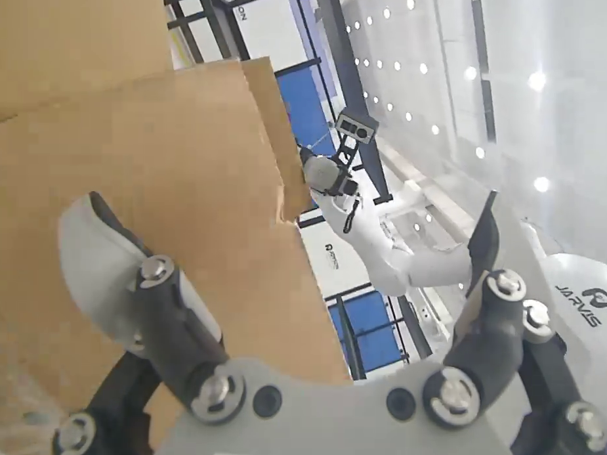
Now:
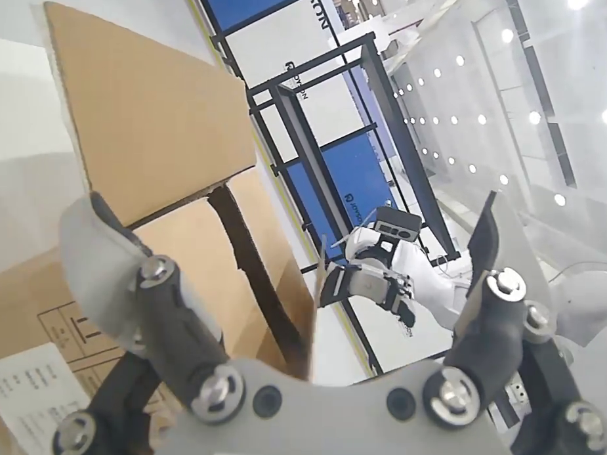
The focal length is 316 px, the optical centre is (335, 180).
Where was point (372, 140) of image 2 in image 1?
[314, 76]
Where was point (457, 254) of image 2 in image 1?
[390, 196]
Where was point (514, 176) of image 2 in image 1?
[445, 127]
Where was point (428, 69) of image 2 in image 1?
[378, 7]
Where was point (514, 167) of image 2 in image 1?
[445, 118]
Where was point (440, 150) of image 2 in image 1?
[380, 94]
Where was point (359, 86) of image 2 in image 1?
[305, 12]
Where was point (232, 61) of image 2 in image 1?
out of view
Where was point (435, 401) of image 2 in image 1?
on the gripper
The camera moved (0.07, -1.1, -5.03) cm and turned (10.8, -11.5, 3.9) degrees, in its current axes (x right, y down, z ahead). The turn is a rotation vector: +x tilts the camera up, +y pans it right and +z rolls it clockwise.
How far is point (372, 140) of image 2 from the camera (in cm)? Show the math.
In image 1: (314, 76)
Lens distortion: small
Corrected for the turn = (314, 76) rotated by (-10.8, 11.5, -3.9) degrees = (373, 138)
Disparity in y = 138 - 140 = -2 px, too small to triangulate
Depth by eye ≈ 324.5 cm
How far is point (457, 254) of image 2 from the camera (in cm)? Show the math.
In image 1: (390, 196)
Lens distortion: small
Corrected for the turn = (390, 196) rotated by (-10.8, 11.5, -3.9) degrees = (465, 254)
Disparity in x = 465 - 457 = 8 px, too small to triangulate
Depth by eye ≈ 106.1 cm
